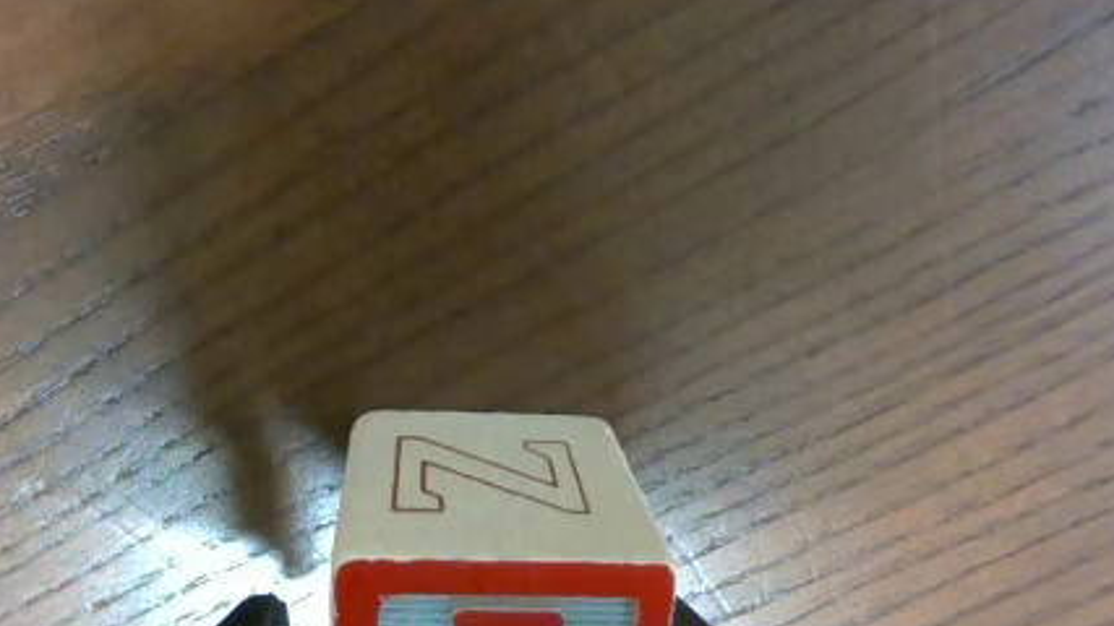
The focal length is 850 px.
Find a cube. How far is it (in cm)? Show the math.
Position in the image: (504, 577)
Edge pixels: (335, 615), (671, 615)
Apparent span = 671 - 335 = 336 px
Real span ~ 2.9 cm
Distance from the camera = focal length * real span / apparent span = 850 * 2.9 / 336 = 7.3 cm
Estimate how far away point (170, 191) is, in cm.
8.9
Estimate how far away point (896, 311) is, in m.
0.10
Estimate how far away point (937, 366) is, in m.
0.10
